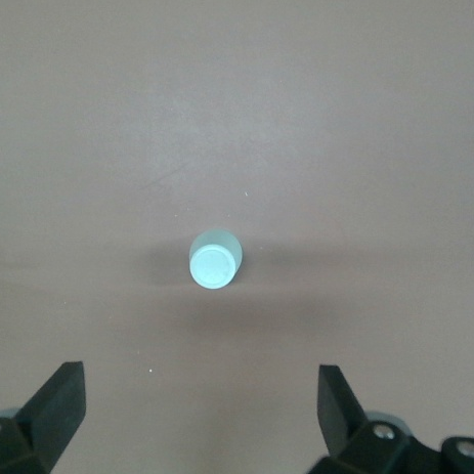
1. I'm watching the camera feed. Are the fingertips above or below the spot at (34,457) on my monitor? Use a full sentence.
The fingertips appear above the spot at (34,457) in the photo.
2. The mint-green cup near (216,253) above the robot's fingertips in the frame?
Yes.
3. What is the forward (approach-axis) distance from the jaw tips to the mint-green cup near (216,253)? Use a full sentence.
Counting only the direction the gripper points, the mint-green cup near (216,253) is ahead of the jaw tips by 12.7 in.
